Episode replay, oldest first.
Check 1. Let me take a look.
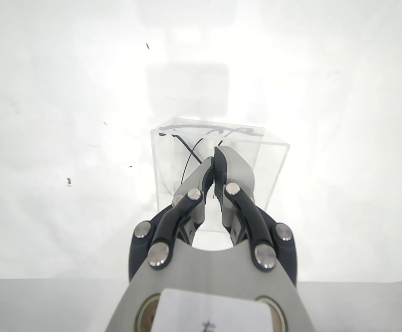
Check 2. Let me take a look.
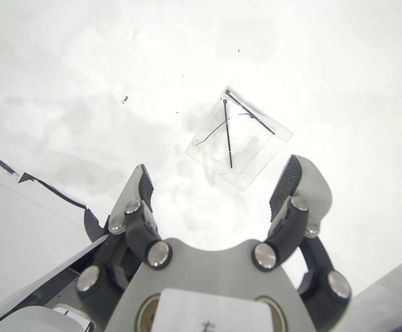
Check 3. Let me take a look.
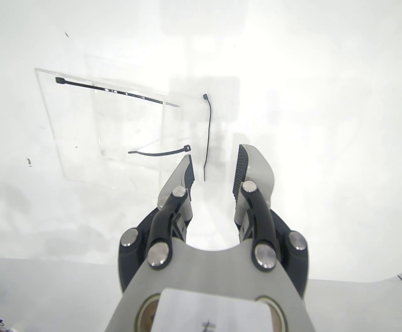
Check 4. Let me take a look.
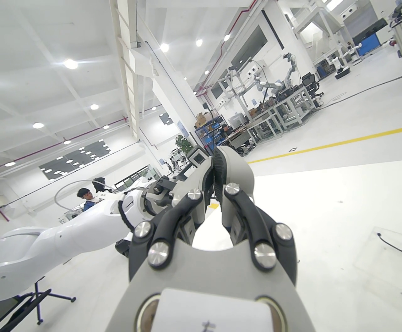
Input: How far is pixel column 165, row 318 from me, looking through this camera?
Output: It's about 1.7 inches away.
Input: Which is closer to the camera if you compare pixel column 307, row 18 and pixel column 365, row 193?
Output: Pixel column 365, row 193 is closer.
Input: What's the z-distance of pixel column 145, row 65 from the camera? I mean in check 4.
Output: Depth: 176.4 inches.
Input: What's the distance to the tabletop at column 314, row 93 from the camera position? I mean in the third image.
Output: It's roughly 4.9 inches from the lens.
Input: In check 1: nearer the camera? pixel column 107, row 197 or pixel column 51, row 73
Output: It looks like pixel column 51, row 73 is nearer.
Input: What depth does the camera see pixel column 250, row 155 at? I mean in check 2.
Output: That's 8.2 inches.
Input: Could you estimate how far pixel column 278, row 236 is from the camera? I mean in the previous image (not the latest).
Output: Approximately 2.6 inches.
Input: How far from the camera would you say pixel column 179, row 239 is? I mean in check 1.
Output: It's roughly 2.5 inches from the lens.
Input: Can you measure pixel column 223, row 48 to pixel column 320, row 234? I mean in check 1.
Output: 10.0 inches or so.
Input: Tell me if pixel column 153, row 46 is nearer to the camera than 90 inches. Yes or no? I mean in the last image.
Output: no
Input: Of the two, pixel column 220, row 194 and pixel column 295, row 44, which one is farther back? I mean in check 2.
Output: Pixel column 220, row 194 is further away.
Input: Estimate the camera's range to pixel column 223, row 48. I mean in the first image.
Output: I'd estimate 4.1 inches.
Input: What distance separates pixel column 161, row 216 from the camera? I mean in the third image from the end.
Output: Estimated at 10.0 inches.
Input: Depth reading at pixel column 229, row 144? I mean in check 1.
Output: Roughly 5.4 inches from the viewpoint.
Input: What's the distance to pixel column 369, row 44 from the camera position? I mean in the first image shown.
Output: About 4.0 inches.
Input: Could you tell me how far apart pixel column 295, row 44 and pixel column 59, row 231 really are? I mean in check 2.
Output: My estimate is 76.9 inches.
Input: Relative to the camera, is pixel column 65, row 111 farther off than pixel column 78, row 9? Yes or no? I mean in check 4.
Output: yes
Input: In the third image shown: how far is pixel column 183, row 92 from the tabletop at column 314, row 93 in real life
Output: Roughly 4.7 inches in a straight line.
